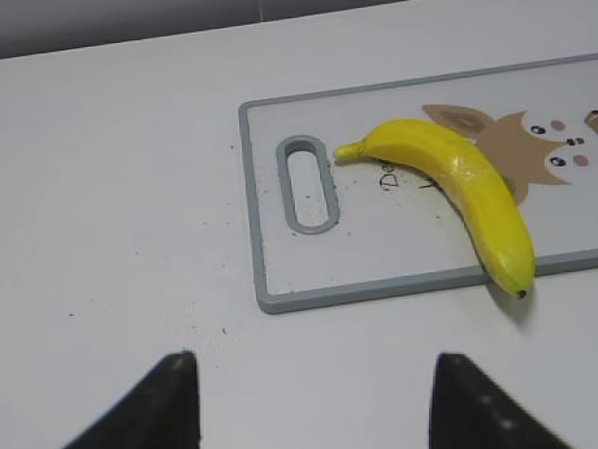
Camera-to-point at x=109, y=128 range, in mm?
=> 577
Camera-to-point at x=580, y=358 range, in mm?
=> 392
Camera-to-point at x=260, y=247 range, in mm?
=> 461
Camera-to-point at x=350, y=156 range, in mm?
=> 513
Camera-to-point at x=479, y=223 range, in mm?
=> 427
